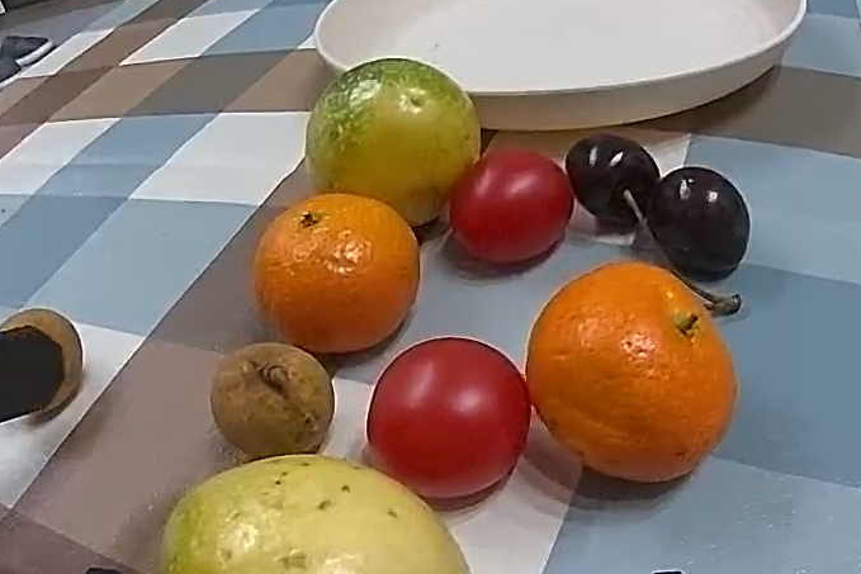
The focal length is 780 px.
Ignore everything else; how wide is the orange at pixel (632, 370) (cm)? Roughly 4.5 cm.
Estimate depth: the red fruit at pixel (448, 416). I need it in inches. Roughly 6.2 in.
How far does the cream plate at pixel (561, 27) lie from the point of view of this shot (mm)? Roughly 330 mm.
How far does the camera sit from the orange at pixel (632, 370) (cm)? Roughly 14.2 cm.
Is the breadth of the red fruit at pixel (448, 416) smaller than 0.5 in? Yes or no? No.
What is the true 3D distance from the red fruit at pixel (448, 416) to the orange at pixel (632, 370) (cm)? Roughly 3.9 cm.
